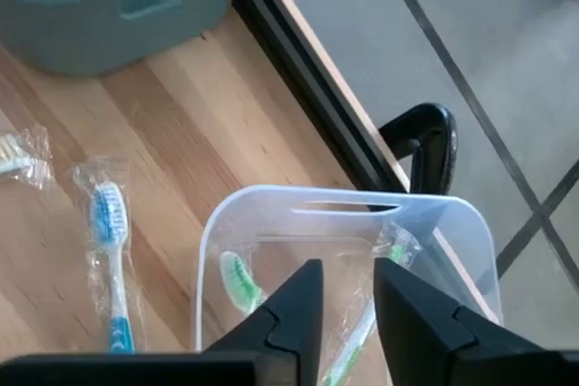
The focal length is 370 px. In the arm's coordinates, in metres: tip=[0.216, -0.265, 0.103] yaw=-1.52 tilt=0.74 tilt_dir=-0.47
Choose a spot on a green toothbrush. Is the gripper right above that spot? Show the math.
Green toothbrush: at (240, 280)
Where the gripper would land: (255, 287)
Error right in the picture ≈ -0.012 m
Error up in the picture ≈ 0.003 m
Picture right, in the arm's axes = (cos(yaw), sin(yaw)) = (cos(-1.52), sin(-1.52)) = (0.051, -0.999)
Picture up, in the arm's axes = (-sin(yaw), cos(yaw)) = (0.999, 0.051)
Move = error right × picture right + error up × picture up = -0.012 × (0.051, -0.999) + 0.003 × (0.999, 0.051) = (0.002, 0.012) m
New position = tip + move = (0.216, -0.265) + (0.002, 0.012) = (0.218, -0.253) m
Length of the move = √(0.002² + 0.012²) = 0.012 m
Lined up (within 0.02 m)? 0.012 < 0.02, so yes
